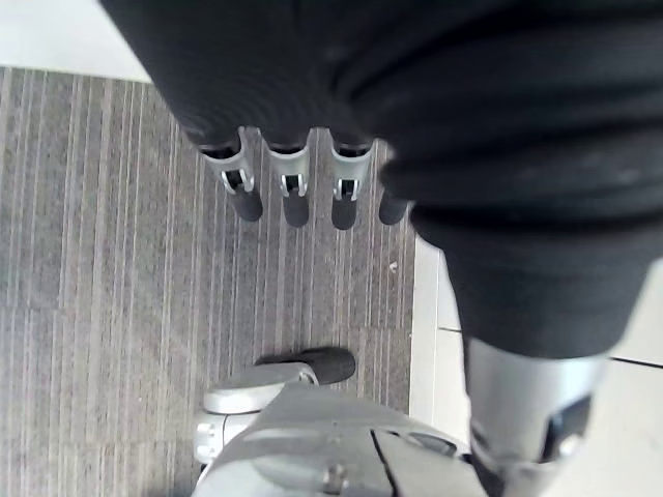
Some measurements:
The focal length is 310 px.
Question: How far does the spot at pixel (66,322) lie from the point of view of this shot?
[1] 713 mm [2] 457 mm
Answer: [2] 457 mm

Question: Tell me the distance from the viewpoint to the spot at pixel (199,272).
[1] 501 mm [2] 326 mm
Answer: [1] 501 mm

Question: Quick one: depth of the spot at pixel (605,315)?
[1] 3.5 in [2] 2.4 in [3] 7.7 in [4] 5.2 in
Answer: [2] 2.4 in

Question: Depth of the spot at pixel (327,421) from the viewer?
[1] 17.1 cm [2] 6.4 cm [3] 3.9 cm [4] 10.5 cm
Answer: [1] 17.1 cm

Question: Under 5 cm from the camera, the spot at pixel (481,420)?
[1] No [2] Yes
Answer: [1] No

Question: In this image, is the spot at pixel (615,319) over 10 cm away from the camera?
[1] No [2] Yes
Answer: [1] No

